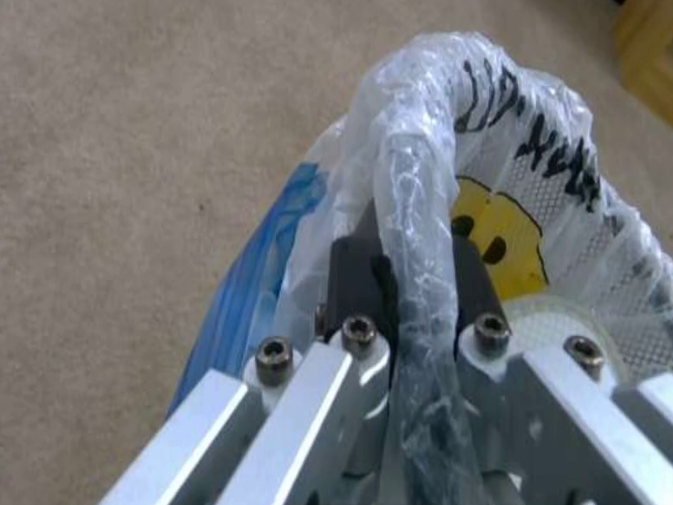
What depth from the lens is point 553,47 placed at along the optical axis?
1092 mm

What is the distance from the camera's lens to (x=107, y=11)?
0.558m

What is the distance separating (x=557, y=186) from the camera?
7.47 inches

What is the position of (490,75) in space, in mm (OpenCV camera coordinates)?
(60, -52, 159)

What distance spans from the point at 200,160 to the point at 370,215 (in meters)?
0.421

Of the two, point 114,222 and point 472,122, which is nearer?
point 472,122

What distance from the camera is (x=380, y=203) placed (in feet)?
0.385

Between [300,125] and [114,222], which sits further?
[300,125]

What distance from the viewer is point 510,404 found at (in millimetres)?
87

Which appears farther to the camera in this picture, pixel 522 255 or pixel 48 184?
pixel 48 184

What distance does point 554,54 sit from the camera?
42.16 inches

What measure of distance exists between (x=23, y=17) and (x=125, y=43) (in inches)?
4.28

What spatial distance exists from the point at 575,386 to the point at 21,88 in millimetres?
573

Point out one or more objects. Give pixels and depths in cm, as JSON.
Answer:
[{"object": "bag-lined dark-blue bin", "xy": [498, 180], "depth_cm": 19.0}]

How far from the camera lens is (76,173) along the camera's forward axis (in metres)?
0.446

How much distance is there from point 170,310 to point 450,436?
0.374 m

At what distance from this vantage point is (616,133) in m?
0.993

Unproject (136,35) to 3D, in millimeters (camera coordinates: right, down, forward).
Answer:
(-267, -218, 559)
